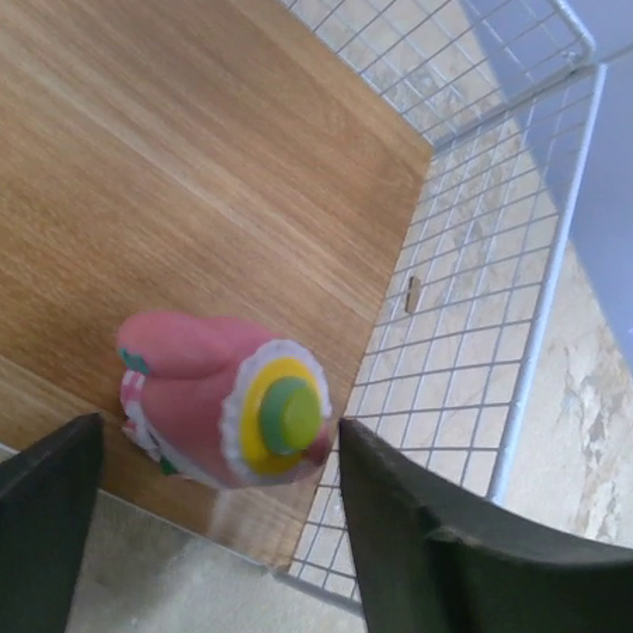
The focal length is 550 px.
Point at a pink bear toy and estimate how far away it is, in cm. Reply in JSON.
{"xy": [225, 399], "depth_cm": 11.0}
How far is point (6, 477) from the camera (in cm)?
10.0
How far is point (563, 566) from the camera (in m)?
0.04
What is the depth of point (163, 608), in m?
0.17
